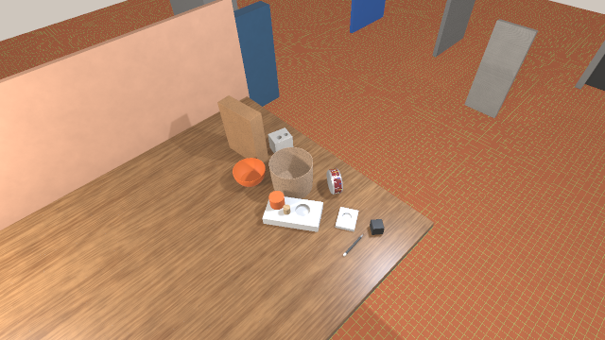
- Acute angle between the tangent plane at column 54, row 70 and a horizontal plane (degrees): 90
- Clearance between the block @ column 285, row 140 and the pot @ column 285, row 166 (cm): 8.4
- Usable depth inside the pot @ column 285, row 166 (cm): 11.0
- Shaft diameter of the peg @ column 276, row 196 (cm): 4.9
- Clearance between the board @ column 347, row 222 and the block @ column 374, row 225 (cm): 4.2
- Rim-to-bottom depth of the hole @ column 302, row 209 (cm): 1.2
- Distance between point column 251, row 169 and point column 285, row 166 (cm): 12.5
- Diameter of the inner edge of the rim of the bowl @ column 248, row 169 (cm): 11.2
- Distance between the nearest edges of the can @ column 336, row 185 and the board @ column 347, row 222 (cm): 4.8
